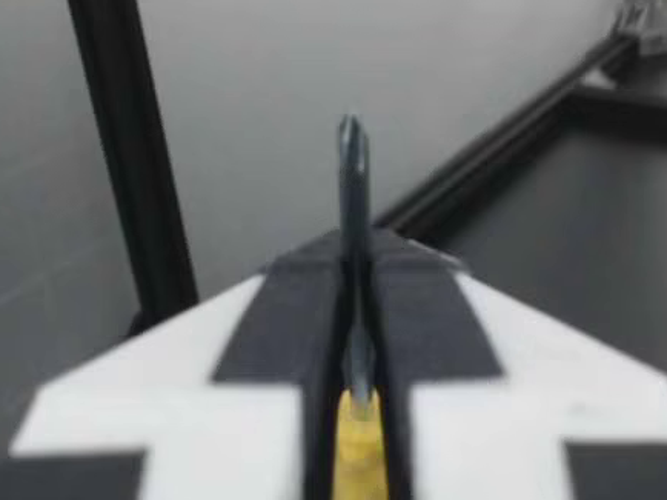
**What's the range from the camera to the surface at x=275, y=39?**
It's 19.0 inches away.

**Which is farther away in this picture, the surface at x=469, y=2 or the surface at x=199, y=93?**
Probably the surface at x=469, y=2.

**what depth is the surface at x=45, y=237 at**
I'd say 16.5 inches.

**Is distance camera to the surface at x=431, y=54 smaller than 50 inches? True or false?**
True

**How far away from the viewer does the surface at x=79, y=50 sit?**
Approximately 15.2 inches.

